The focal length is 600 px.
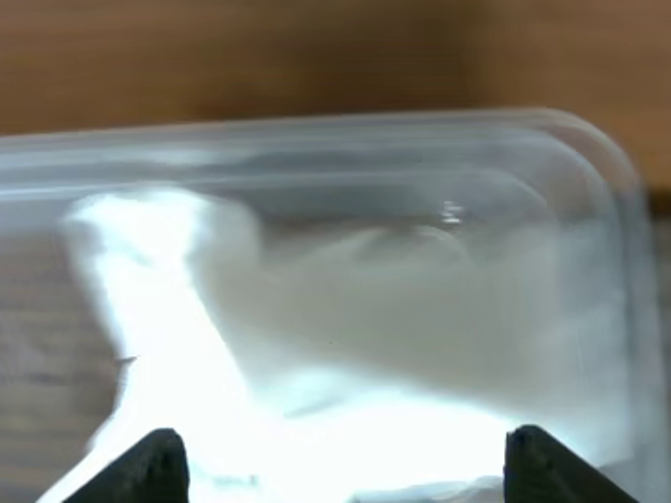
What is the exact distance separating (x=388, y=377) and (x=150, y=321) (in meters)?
0.091

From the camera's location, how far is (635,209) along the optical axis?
216mm

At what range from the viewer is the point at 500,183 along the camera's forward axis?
0.731 feet

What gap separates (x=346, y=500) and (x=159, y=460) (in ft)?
0.493

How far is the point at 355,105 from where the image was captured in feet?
0.760

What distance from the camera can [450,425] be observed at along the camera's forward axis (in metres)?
0.210

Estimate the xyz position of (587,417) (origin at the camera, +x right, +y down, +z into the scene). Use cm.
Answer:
(9.0, 5.9, 21.0)

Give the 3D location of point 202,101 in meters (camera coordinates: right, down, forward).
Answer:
(-0.053, -0.060, 0.238)

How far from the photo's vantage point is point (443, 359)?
8.36 inches

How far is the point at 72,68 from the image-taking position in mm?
244

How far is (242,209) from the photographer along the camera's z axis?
22.6 cm

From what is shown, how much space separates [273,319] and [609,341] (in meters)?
0.122

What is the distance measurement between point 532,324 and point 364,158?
0.088 metres

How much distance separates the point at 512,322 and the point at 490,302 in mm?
11

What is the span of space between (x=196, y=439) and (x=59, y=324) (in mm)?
73

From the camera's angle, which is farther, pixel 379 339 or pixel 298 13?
pixel 298 13

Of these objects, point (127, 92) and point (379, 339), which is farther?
point (127, 92)

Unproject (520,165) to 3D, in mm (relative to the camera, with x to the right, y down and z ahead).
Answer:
(70, -33, 223)

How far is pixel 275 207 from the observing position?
0.748 feet

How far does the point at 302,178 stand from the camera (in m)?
0.229

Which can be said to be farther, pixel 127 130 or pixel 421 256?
pixel 127 130
